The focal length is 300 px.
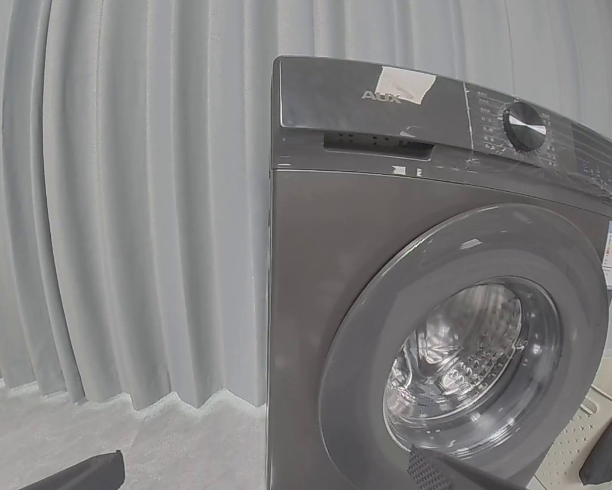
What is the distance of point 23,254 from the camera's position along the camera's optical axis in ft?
2.321

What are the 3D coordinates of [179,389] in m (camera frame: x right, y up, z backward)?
(-0.424, -0.481, -0.890)

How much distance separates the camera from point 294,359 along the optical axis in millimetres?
354

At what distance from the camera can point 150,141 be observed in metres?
0.773

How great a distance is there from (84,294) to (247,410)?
2.164 feet

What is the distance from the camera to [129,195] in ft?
2.562

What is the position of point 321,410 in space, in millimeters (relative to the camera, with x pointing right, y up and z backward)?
(24, -197, -333)

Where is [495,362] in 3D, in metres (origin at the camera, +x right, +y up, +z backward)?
(0.371, -0.208, -0.514)

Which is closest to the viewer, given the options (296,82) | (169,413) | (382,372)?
(296,82)

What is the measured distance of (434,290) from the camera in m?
0.339

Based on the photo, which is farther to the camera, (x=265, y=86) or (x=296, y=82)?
(x=265, y=86)

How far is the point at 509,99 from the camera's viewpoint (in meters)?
0.338

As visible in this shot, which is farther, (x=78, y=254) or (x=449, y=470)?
(x=78, y=254)

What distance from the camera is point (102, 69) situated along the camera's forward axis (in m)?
0.677

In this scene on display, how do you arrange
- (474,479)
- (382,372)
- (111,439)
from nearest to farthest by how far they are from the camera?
(474,479), (382,372), (111,439)

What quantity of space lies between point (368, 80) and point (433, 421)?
0.535m

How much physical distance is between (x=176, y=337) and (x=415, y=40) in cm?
118.8

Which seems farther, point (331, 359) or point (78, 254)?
point (78, 254)

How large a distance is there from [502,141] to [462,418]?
1.491ft

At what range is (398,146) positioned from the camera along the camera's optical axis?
0.324 m

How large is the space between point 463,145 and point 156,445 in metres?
0.984

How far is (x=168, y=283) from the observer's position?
828 millimetres

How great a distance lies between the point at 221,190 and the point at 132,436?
0.791m
